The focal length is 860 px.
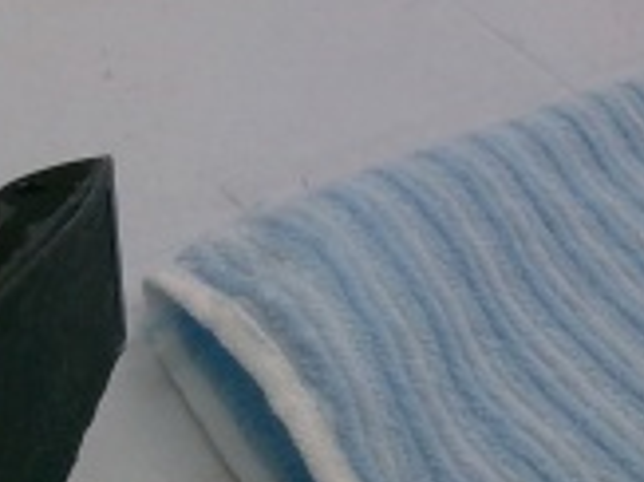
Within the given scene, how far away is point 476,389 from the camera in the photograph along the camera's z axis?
0.202 m

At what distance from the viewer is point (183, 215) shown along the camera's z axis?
0.730ft

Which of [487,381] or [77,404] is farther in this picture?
[487,381]

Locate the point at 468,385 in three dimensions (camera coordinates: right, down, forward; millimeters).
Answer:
(34, 33, 201)

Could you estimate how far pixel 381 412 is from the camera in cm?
19.0

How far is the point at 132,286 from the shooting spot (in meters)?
0.203

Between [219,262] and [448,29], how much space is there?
16.4 cm

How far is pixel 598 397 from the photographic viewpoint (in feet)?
0.679

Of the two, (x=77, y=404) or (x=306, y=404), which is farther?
(x=306, y=404)

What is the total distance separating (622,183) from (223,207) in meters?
0.130

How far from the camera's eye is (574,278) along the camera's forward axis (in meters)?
0.236

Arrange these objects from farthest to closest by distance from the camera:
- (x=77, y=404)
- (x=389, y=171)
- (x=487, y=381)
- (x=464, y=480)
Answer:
(x=389, y=171) > (x=487, y=381) > (x=464, y=480) > (x=77, y=404)

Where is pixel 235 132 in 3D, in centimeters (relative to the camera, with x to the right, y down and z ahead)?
(-2.5, -3.2, 25.0)

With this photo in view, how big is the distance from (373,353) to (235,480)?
4.4 centimetres

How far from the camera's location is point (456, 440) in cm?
19.0

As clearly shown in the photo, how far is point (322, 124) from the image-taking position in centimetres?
26.2

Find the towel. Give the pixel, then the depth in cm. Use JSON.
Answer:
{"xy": [602, 306], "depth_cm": 22.9}

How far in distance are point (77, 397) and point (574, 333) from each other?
159 millimetres
